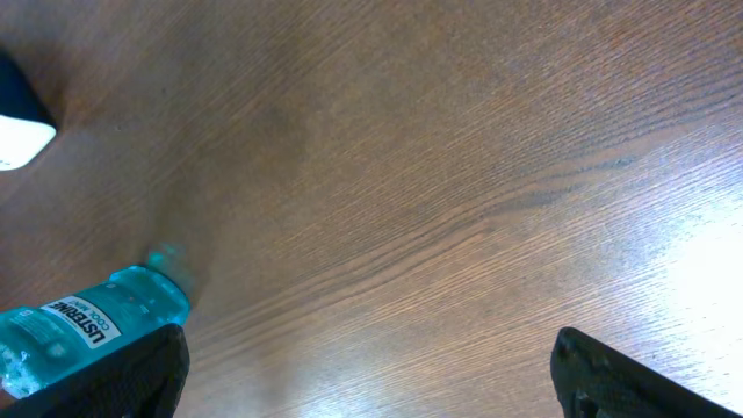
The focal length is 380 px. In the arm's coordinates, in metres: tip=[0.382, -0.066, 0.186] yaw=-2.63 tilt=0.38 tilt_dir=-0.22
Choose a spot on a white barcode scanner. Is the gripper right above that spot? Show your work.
White barcode scanner: pixel (27, 123)
Going straight down, the gripper lands at: (445, 210)
Gap right in the picture: about -0.376 m
Gap up in the picture: about 0.066 m
Picture right, in the arm's axes = (cos(yaw), sin(yaw)) = (cos(-2.63), sin(-2.63)) = (-0.872, -0.490)
Picture up, in the arm's axes = (-sin(yaw), cos(yaw)) = (0.490, -0.872)
Move = gap right * picture right + gap up * picture up = -0.376 * (-0.872, -0.490) + 0.066 * (0.490, -0.872) = (0.360, 0.127) m
New position = tip + move = (0.382, -0.066) + (0.360, 0.127) = (0.742, 0.061) m
Length of the move = sqrt(0.360^2 + 0.127^2) = 0.382 m
Lined up (within 0.02 m)? 0.382 >= 0.02, so no
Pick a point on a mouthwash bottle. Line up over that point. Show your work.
Mouthwash bottle: pixel (58, 336)
Going straight down, the gripper lands at: (445, 210)
Gap right in the picture: about -0.253 m
Gap up in the picture: about -0.085 m
Picture right, in the arm's axes = (cos(yaw), sin(yaw)) = (cos(-2.63), sin(-2.63)) = (-0.872, -0.490)
Picture up, in the arm's axes = (-sin(yaw), cos(yaw)) = (0.490, -0.872)
Move = gap right * picture right + gap up * picture up = -0.253 * (-0.872, -0.490) + (-0.085) * (0.490, -0.872) = (0.179, 0.198) m
New position = tip + move = (0.382, -0.066) + (0.179, 0.198) = (0.561, 0.132) m
Length of the move = sqrt(0.179^2 + 0.198^2) = 0.267 m
Lined up already (within 0.02 m)? 0.267 >= 0.02, so no
